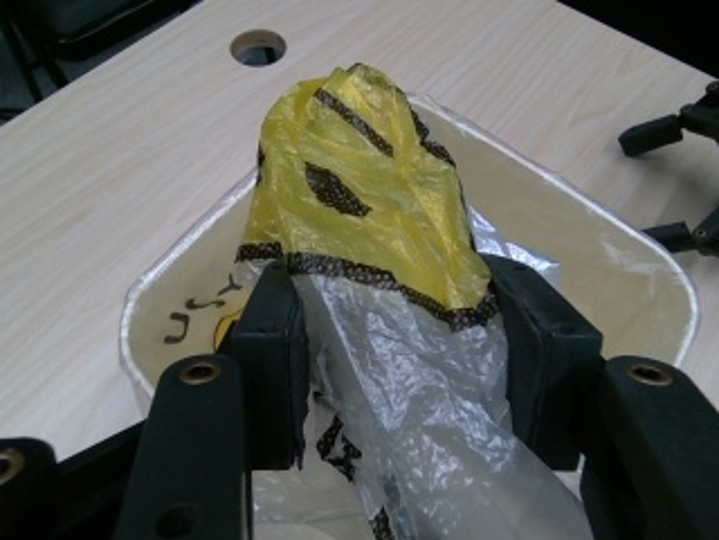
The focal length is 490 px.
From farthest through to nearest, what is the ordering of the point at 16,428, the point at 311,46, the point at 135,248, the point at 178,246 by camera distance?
the point at 311,46, the point at 135,248, the point at 16,428, the point at 178,246

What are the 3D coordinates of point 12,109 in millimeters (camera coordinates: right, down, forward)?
(-886, -410, 1218)

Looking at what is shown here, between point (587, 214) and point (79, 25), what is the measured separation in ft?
2.927

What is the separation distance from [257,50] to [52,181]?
222 mm

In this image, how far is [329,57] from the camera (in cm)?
44.4

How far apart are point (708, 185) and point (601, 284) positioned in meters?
0.278

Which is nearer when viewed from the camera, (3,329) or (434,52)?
(3,329)

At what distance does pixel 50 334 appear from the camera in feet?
0.981

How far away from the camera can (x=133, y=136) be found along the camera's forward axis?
383mm

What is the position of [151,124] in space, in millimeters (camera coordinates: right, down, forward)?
(-168, -117, 390)

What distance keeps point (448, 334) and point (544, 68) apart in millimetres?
448

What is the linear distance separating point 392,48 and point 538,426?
44.2cm

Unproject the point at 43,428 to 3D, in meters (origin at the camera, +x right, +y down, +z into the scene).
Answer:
(-0.180, 0.090, 0.273)

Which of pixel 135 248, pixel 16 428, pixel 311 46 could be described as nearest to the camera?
pixel 16 428

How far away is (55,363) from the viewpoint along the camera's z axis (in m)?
0.291

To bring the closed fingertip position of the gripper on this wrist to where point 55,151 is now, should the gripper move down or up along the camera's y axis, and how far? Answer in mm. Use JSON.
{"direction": "up", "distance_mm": 98}

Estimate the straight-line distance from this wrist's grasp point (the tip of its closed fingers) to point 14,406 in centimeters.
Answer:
27.6

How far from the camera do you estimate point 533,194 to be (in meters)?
0.202

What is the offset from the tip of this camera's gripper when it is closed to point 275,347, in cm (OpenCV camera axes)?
(-2.2, 0.6, -3.6)

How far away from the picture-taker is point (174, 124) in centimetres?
39.1

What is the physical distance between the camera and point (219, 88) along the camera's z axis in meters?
0.415

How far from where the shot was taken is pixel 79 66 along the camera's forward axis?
97.2 centimetres

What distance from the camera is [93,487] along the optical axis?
0.065 meters

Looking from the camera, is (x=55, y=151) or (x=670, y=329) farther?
(x=55, y=151)

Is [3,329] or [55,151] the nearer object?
[3,329]

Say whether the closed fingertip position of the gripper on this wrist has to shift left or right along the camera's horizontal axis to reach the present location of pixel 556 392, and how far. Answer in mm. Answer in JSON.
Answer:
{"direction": "right", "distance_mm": 23}

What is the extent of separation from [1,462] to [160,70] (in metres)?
0.432
